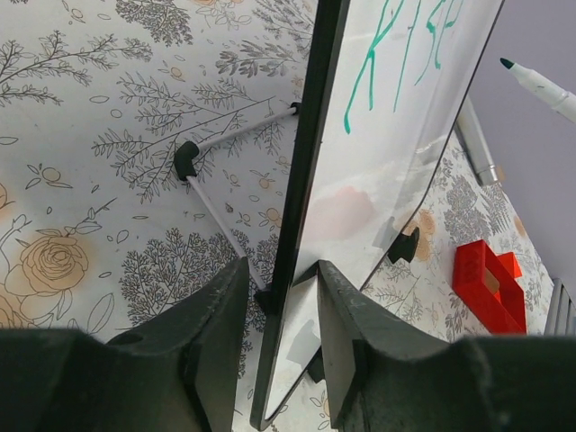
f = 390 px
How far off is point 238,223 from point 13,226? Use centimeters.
Approx. 12.2 centimeters
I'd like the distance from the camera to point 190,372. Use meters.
Approx. 0.059 meters
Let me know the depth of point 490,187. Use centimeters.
Approx. 63.0 centimeters
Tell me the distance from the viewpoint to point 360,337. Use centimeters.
Approx. 7.4 centimeters
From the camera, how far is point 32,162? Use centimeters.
Approx. 18.1 centimeters
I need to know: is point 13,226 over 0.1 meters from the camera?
Yes
